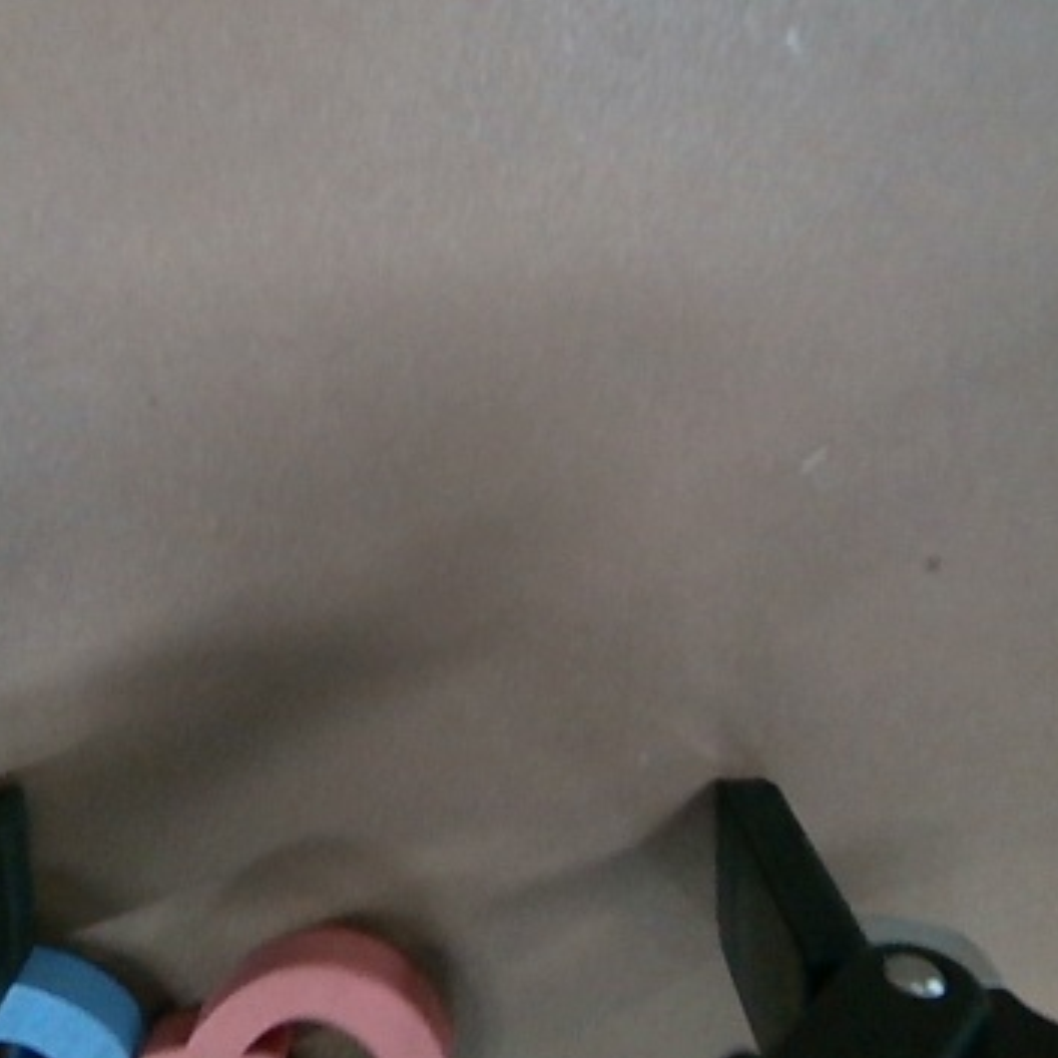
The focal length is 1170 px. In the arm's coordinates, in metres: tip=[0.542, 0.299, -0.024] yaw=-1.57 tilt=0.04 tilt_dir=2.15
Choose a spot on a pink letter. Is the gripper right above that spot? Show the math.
Pink letter: at (308, 1032)
Where the gripper would land: (372, 809)
Error right in the image ≈ -0.007 m
Error up in the image ≈ -0.020 m
Image right, in the arm's axes = (cos(yaw), sin(yaw)) = (cos(-1.57), sin(-1.57)) = (0.001, -1.000)
Image up, in the arm's axes = (-sin(yaw), cos(yaw)) = (1.000, 0.001)
Move = error right × image right + error up × image up = -0.007 × (0.001, -1.000) + (-0.020) × (1.000, 0.001) = (-0.020, 0.007) m
New position = tip + move = (0.542, 0.299) + (-0.020, 0.007) = (0.522, 0.306) m
Length of the move = √((-0.020)² + 0.007²) = 0.021 m
Lined up (within 0.02 m)? 0.021 ≥ 0.02, so no
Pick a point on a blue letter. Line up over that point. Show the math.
Blue letter: at (49, 1038)
Where the gripper would land: (372, 809)
Error right in the image ≈ -0.038 m
Error up in the image ≈ -0.017 m
Image right, in the arm's axes = (cos(yaw), sin(yaw)) = (cos(-1.57), sin(-1.57)) = (0.001, -1.000)
Image up, in the arm's axes = (-sin(yaw), cos(yaw)) = (1.000, 0.001)
Move = error right × image right + error up × image up = -0.038 × (0.001, -1.000) + (-0.017) × (1.000, 0.001) = (-0.017, 0.038) m
New position = tip + move = (0.542, 0.299) + (-0.017, 0.038) = (0.525, 0.337) m
Length of the move = √((-0.017)² + 0.038²) = 0.042 m
Lined up before the move (within 0.02 m)? 0.042 ≥ 0.02, so no
